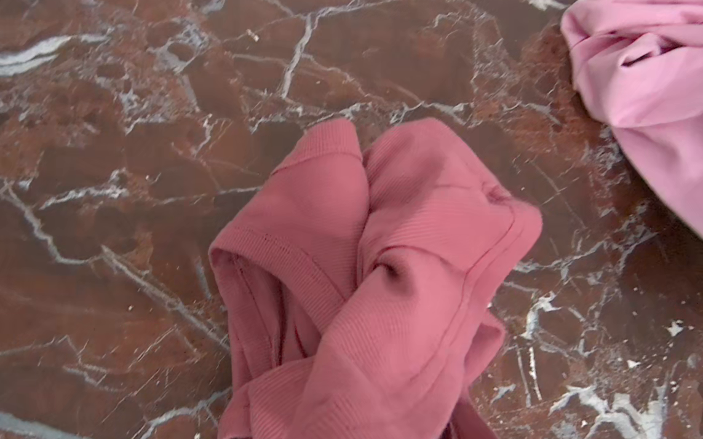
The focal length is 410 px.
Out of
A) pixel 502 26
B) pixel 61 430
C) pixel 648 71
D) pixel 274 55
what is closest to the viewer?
pixel 61 430

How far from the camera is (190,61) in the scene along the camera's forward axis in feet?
1.010

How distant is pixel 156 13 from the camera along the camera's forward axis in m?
0.312

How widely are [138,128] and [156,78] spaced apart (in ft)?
0.139

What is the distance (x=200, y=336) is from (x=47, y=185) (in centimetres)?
13.9

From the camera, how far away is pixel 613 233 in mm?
375

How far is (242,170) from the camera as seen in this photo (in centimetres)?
29.1

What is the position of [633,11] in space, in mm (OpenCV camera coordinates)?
(220, -155, 398)

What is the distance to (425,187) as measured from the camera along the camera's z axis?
0.708 ft

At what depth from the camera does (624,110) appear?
0.388 meters

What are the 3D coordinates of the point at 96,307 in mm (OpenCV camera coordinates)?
(-157, 51, 228)

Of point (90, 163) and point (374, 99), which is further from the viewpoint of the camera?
point (374, 99)

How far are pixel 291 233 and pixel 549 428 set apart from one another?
22.1 centimetres

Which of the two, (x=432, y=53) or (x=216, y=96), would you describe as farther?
(x=432, y=53)

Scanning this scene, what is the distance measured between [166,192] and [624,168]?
374mm

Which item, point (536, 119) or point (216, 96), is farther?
point (536, 119)

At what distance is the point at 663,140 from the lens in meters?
0.380

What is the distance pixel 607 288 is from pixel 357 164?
0.777 feet

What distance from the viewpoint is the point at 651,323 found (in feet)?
1.165

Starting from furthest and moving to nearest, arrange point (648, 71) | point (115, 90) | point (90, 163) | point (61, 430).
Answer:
point (648, 71) > point (115, 90) > point (90, 163) > point (61, 430)

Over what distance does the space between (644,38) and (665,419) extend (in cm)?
26.8

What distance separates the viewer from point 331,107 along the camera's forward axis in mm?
333

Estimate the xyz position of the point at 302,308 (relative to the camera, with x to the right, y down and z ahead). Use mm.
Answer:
(-23, 38, 188)
